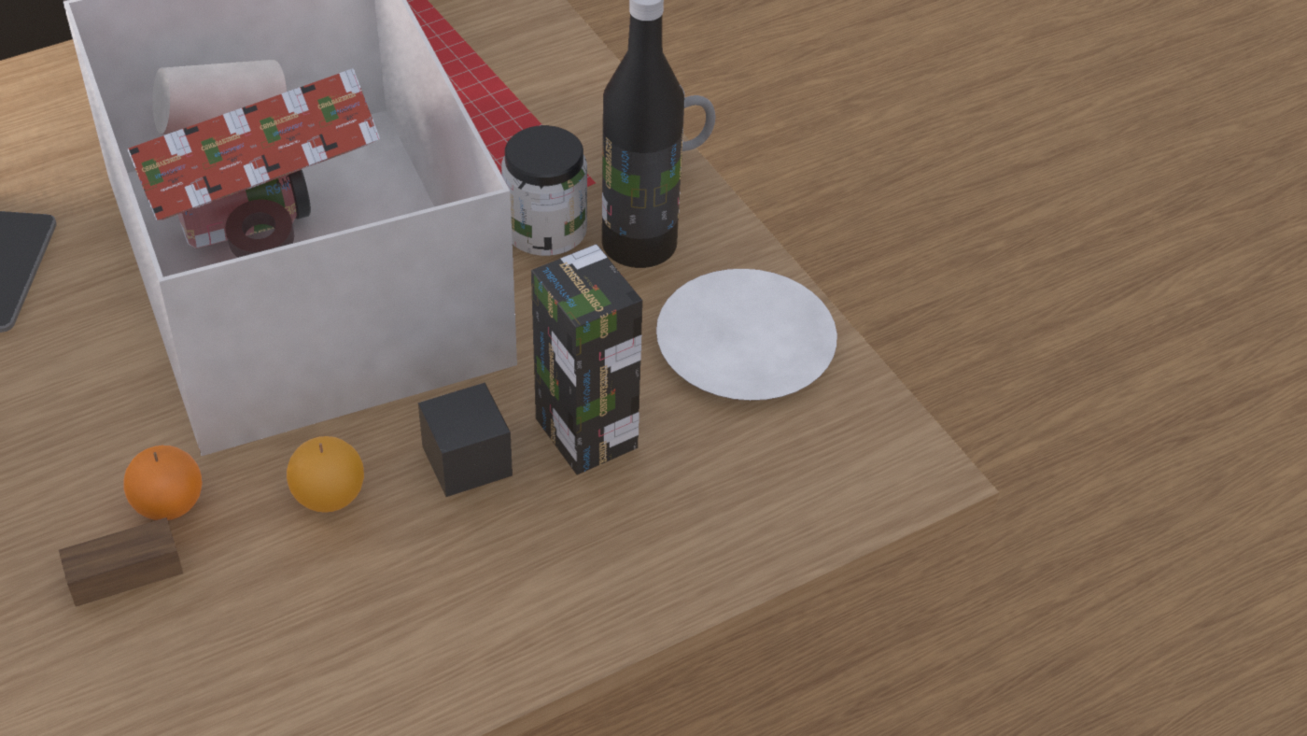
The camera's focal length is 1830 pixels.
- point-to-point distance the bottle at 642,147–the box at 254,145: 1 ft
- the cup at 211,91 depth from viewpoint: 6 ft
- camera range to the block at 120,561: 5 ft
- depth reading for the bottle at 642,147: 6 ft
